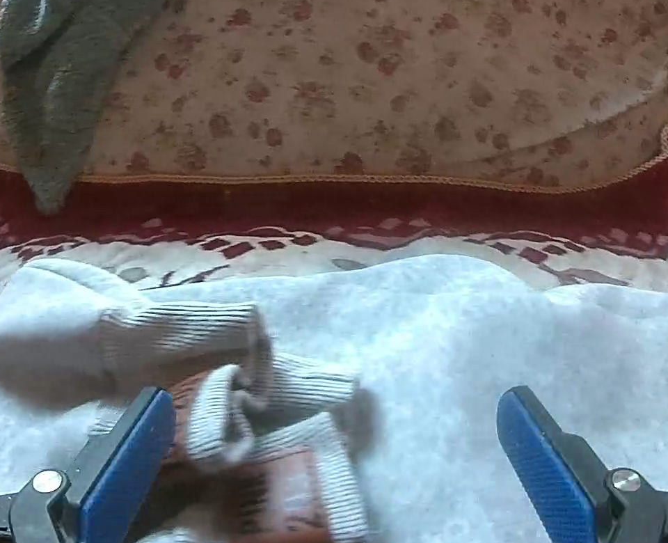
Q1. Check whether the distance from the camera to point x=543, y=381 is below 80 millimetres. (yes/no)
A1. No

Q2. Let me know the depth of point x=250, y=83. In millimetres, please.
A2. 462 millimetres

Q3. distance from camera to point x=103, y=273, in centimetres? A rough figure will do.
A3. 21 centimetres

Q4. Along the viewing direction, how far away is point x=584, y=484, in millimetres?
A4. 64 millimetres

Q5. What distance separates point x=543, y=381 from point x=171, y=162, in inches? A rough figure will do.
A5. 18 inches

